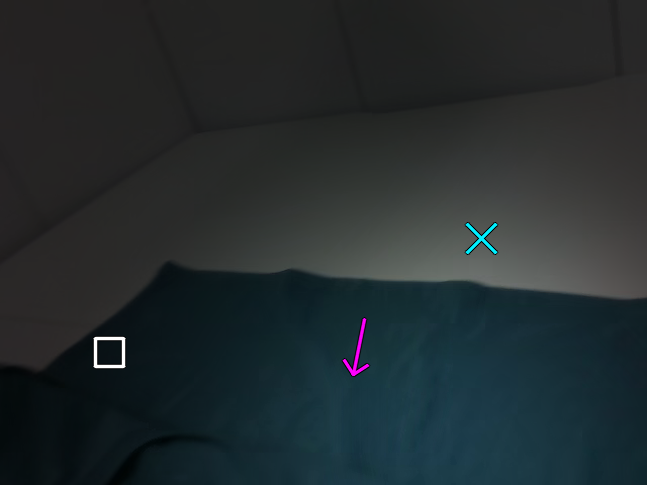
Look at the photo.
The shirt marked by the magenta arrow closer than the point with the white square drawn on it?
Yes
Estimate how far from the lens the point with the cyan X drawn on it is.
577 mm
